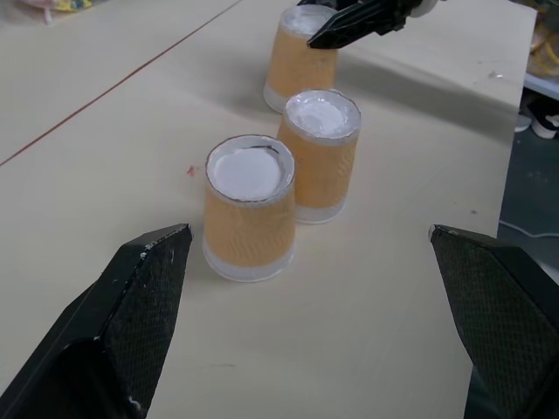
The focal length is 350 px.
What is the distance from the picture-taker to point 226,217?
0.680 ft

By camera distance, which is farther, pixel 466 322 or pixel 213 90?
pixel 213 90

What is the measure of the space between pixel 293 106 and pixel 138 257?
0.609 ft

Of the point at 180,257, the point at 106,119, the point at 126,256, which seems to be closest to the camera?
the point at 126,256

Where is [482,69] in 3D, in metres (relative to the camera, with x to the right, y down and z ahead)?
(0.268, -0.185, 0.450)

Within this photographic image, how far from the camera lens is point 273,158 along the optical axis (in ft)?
0.700

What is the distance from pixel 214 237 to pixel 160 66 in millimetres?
237

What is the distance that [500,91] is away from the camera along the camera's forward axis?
0.426 metres

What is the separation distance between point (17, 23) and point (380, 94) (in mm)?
418

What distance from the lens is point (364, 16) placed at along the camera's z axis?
0.292 metres

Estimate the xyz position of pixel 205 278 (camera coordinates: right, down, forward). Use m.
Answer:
(-0.054, 0.050, 0.251)

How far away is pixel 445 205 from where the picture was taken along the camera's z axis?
31.2cm

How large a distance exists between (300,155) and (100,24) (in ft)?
1.084

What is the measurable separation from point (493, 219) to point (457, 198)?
0.118ft

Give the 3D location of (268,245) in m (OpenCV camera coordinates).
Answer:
(-0.007, 0.024, 0.231)

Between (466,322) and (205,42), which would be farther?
(205,42)

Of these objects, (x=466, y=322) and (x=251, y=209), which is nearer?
(x=466, y=322)

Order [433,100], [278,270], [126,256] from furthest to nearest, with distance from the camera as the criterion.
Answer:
[433,100]
[278,270]
[126,256]

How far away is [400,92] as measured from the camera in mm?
399

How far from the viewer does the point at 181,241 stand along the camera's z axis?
96mm

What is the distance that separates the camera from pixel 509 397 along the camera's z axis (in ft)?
0.218

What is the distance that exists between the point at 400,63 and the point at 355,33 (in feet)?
0.531

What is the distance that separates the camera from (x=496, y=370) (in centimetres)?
7.1
